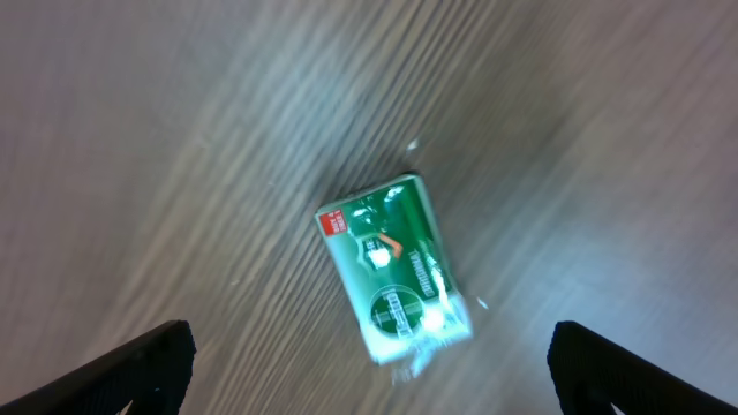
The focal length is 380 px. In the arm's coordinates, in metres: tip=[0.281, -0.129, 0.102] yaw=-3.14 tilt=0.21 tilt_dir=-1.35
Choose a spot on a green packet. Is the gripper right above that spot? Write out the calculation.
Green packet: pixel (377, 226)
Where the gripper would land: (375, 236)
Gap right in the picture ≈ 0.001 m
Gap up in the picture ≈ 0.005 m
Picture right, in the arm's axes = (cos(yaw), sin(yaw)) = (cos(-3.14), sin(-3.14)) = (-1.000, -0.002)
Picture up, in the arm's axes = (-sin(yaw), cos(yaw)) = (0.002, -1.000)
Move = gap right * picture right + gap up * picture up = 0.001 * (-1.000, -0.002) + 0.005 * (0.002, -1.000) = (-0.001, -0.005) m
New position = tip + move = (0.281, -0.129) + (-0.001, -0.005) = (0.280, -0.134) m
Length of the move = sqrt((-0.001)^2 + (-0.005)^2) = 0.005 m
Lined up (within 0.02 m)? 0.005 < 0.02, so yes
